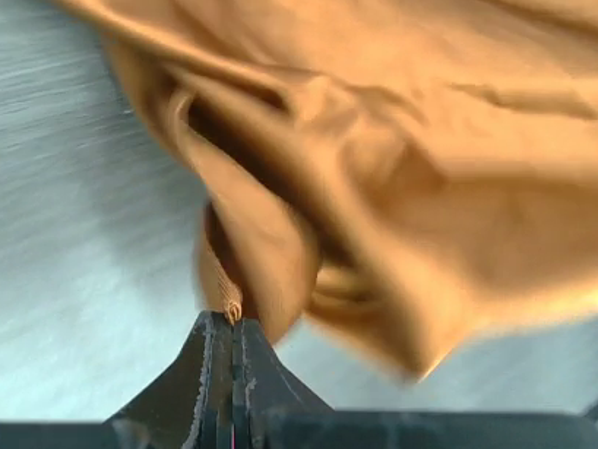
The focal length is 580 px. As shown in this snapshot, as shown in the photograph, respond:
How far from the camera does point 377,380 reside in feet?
1.410

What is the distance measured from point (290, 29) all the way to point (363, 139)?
0.239ft

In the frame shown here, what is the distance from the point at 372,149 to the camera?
0.287 meters

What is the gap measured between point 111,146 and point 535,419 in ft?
1.021

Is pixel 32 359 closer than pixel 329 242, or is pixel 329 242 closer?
pixel 329 242

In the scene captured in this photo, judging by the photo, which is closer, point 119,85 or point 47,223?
point 47,223

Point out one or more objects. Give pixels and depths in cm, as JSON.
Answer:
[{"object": "napkin", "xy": [402, 123], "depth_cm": 29.8}]

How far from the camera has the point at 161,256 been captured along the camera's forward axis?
1.096ft

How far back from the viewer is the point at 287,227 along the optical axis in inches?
9.23

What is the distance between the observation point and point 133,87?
0.301 m

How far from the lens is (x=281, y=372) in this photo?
102 mm

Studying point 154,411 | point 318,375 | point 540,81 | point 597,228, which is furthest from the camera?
point 318,375

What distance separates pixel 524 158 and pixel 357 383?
0.669ft

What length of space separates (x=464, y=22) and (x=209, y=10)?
13.2 cm

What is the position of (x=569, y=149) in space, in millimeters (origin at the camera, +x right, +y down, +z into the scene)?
(132, -36, 297)

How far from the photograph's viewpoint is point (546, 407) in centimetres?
54.7

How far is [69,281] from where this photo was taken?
0.303 m

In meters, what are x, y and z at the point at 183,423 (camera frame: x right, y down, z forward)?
(-0.016, 0.028, 0.078)
